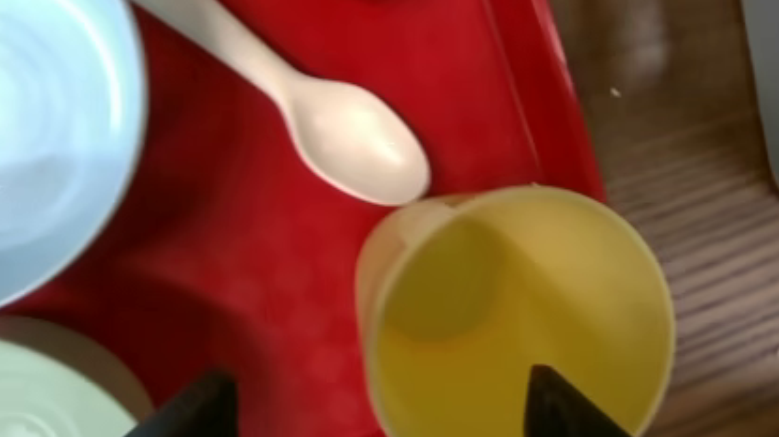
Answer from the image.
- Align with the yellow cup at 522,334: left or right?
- right
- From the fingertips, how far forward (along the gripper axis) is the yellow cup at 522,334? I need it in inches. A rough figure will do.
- around 3 inches
